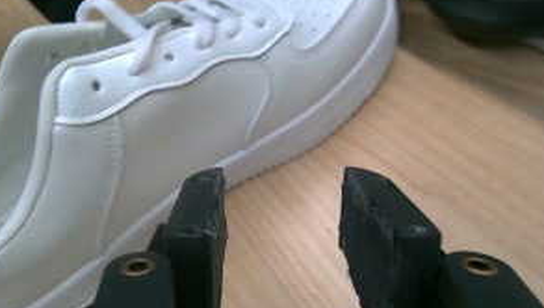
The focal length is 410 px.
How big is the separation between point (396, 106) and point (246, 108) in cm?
9.3

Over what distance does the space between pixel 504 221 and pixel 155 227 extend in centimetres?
15.6

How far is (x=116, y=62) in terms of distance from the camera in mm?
146

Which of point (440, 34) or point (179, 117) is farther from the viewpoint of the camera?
point (440, 34)

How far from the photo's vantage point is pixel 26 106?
17.3 cm

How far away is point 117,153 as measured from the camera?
0.488 ft

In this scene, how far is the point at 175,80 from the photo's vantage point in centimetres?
15.6

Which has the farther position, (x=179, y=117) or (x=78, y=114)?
(x=179, y=117)

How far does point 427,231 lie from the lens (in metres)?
0.075

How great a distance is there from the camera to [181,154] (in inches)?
6.75

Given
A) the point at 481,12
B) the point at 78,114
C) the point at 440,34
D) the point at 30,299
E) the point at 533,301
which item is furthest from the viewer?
the point at 440,34

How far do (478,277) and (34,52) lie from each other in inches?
6.68

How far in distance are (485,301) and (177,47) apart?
0.450 ft

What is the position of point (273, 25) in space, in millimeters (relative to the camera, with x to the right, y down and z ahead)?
(1, -57, 182)

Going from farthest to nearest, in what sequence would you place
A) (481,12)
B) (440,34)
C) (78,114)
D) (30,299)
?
(440,34), (481,12), (30,299), (78,114)

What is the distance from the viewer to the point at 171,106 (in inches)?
6.18

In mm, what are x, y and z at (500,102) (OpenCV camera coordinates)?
(118, -26, 216)

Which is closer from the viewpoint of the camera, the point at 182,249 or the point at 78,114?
the point at 182,249

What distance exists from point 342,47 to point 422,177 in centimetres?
7.4

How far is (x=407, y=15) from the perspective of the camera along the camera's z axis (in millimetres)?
270

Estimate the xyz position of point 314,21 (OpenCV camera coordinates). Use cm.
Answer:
(2.0, -6.2, 19.4)

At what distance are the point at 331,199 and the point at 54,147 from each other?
127mm

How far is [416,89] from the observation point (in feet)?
0.763
